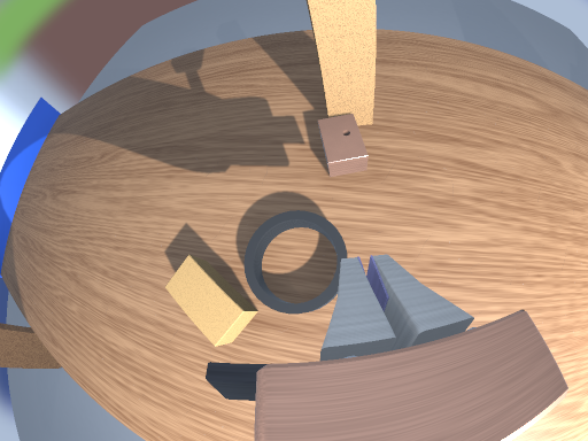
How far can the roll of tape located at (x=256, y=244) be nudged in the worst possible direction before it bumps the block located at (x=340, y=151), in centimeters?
5.2
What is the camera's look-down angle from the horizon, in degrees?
67
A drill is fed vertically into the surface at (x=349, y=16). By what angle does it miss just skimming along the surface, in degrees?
0
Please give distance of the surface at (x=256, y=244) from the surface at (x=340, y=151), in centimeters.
12.3
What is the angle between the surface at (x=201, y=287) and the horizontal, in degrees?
0
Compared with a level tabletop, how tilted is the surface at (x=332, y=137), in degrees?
0
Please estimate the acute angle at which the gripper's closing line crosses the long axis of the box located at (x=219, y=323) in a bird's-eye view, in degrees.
43
